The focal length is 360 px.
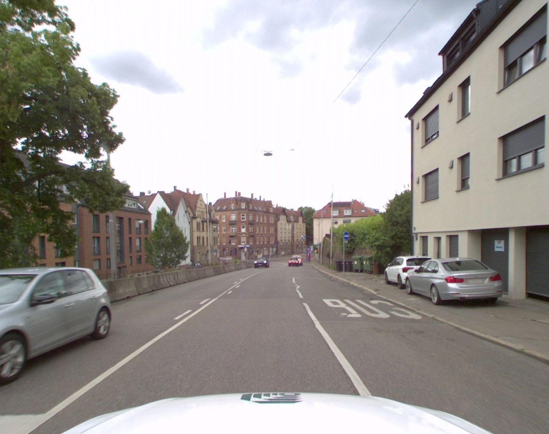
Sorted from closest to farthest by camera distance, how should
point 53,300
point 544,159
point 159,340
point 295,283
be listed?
1. point 53,300
2. point 159,340
3. point 544,159
4. point 295,283

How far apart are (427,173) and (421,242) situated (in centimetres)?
360

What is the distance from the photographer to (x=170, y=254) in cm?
3501

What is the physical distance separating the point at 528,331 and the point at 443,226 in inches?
408

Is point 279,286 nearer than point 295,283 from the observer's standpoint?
Yes

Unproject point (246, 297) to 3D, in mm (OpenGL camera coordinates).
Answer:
(-1046, -2969, -13259)

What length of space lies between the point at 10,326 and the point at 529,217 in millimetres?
12567

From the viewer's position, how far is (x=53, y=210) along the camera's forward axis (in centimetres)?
1514

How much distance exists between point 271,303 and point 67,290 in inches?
256

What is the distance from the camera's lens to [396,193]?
25.3 metres

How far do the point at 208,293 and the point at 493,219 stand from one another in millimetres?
10893

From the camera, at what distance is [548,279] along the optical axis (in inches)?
420

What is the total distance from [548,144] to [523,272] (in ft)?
13.1

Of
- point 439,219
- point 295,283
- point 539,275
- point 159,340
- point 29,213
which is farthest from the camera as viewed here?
point 295,283

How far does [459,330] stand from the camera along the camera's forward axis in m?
7.50

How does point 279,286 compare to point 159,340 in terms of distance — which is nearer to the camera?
point 159,340

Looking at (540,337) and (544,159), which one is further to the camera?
(544,159)

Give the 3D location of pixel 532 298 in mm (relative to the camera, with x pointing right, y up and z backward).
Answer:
(7901, -2498, -11201)

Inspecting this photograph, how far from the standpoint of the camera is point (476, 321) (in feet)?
27.4

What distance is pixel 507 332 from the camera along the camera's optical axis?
23.2ft

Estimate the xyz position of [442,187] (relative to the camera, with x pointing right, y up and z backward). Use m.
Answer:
(7.66, 1.24, -17.17)

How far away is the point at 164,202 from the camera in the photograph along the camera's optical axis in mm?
67653

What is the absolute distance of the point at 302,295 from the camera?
13.7 meters
